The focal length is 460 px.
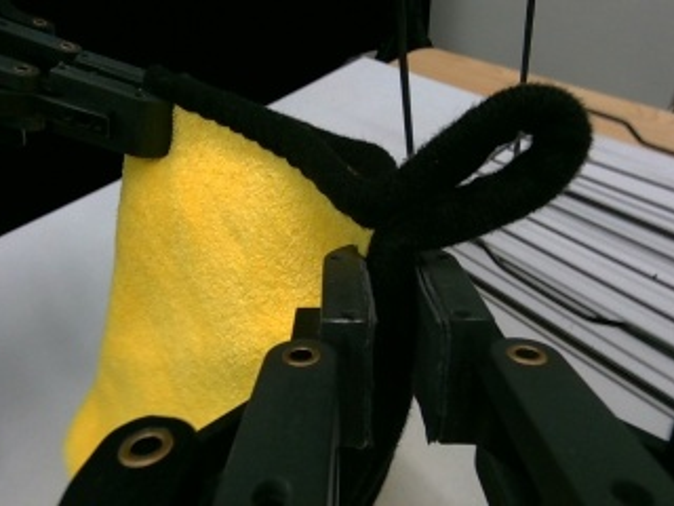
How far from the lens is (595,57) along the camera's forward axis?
1.339 m

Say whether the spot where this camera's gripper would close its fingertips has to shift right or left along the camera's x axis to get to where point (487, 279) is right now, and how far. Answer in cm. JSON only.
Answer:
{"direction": "right", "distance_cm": 8.1}

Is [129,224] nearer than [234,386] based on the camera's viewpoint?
No

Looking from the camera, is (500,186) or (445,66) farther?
(445,66)

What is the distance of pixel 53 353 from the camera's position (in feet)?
0.969

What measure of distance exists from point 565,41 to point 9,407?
1610 millimetres

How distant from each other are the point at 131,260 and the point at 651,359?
0.245 meters

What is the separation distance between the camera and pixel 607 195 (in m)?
0.313

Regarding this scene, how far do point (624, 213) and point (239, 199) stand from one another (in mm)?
267

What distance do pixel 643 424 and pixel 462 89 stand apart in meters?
0.343

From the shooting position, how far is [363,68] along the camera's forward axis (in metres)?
0.531

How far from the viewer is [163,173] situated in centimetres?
16.6

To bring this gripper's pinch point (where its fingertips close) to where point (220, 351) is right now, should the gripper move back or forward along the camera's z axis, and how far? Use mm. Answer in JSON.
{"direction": "forward", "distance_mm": 28}

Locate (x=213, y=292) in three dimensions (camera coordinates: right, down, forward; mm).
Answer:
(-39, 12, 147)

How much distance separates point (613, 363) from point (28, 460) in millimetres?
309

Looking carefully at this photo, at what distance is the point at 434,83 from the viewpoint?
1.535 feet

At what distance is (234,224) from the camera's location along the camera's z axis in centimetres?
14.7

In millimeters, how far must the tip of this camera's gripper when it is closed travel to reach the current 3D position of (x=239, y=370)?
53

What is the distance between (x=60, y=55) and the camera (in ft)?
0.562

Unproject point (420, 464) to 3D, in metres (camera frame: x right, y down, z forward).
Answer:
(0.038, 0.097, 0.209)

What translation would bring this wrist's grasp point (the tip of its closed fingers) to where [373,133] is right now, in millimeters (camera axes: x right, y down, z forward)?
(23, -116, 308)

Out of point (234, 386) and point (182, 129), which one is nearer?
point (234, 386)

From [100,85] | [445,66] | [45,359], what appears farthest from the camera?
[445,66]

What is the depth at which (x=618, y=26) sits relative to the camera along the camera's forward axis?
1.240 m

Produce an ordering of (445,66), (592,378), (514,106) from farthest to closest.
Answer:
(445,66), (592,378), (514,106)

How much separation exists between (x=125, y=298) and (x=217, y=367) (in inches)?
2.27

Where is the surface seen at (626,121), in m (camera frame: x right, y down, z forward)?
(0.257, -0.117, 0.399)
